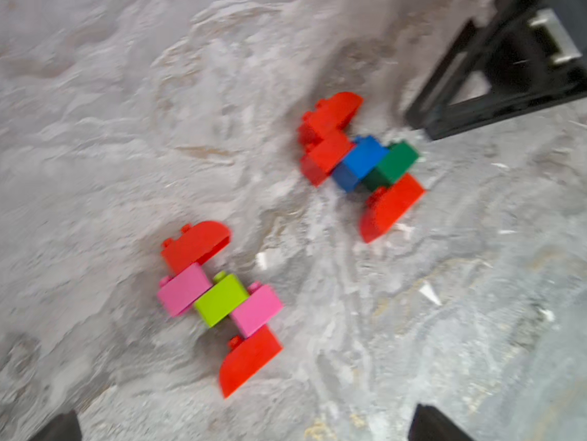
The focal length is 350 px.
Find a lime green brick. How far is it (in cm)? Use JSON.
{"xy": [225, 296], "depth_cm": 23.0}
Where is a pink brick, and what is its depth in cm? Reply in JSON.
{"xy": [181, 288], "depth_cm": 23.0}
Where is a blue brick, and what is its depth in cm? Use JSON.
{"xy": [369, 151], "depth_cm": 25.6}
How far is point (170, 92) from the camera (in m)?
0.297
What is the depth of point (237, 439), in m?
0.239
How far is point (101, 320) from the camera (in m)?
0.253
